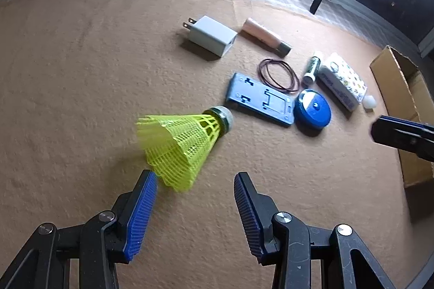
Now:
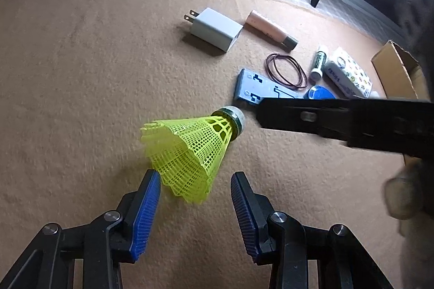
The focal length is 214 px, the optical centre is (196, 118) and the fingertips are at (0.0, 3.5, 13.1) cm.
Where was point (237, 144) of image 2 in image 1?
[226, 141]
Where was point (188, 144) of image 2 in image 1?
[175, 136]
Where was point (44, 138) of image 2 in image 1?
[51, 130]
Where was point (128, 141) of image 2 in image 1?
[126, 135]
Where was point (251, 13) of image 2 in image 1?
[247, 21]
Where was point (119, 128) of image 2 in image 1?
[119, 124]
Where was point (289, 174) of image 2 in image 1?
[276, 172]
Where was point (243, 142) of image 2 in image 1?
[232, 140]
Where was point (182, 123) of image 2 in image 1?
[171, 118]
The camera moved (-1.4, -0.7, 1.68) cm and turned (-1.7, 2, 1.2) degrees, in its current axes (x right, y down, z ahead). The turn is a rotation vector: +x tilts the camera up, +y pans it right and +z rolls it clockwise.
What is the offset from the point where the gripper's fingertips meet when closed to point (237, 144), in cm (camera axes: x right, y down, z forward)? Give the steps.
In image 1: (226, 141)
Lens distortion: small
With the camera's turn undone = (226, 141) rotated by (1.7, -2, -1.2) degrees = (219, 134)
Parallax in x = 219 - 237 = -18 px
Pixels from centre = 219 - 196 = 23 px
Depth = (focal length × move right - pixels from centre × move ahead) / parallax = (214 × (-1.4) - 23 × 1.68) / (-18) = (-299.6 - 38.64) / (-18) = -338.24 / (-18) = 18.8 cm
Right of the camera ≈ 3.7 cm
Down from the camera ≈ 2.4 cm
Offset = (right, down, depth) - fingertips = (3.7, 2.4, 18.8) - (0.0, 3.5, 13.1) = (3.7, -1.1, 5.7) cm
Between the fingers? no
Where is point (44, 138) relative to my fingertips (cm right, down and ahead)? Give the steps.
In image 1: (51, 130)
Lens distortion: large, but it mostly cancels out here
With the camera's turn undone = (51, 130) rotated by (1.7, -2, -1.2) degrees = (40, 127)
Parallax in y = 127 - 138 = -11 px
Pixels from centre = 127 - 118 = 9 px
Depth = (focal length × move down - pixels from centre × move ahead) / parallax = (214 × (-0.7) - 9 × 1.68) / (-11) = (-149.8 - 15.12) / (-11) = -164.92 / (-11) = 15.0 cm
Right of the camera ≈ -13.1 cm
Down from the camera ≈ 1.7 cm
Offset = (right, down, depth) - fingertips = (-13.1, 1.7, 15.0) - (0.0, 3.5, 13.1) = (-13.1, -1.8, 1.9) cm
Between the fingers? no
